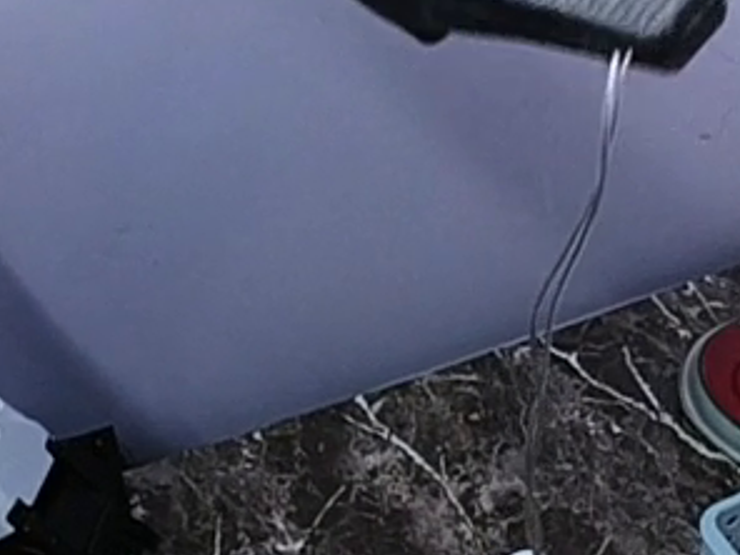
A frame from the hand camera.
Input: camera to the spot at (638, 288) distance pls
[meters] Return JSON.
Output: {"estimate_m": 0.806}
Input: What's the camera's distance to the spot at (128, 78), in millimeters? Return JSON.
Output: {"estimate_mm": 543}
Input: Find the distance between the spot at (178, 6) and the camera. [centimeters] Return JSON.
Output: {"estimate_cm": 53.3}
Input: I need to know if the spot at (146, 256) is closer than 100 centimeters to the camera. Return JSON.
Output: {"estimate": true}
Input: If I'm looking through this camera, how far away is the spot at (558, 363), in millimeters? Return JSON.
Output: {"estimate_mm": 671}
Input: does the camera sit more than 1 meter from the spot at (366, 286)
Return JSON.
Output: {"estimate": false}
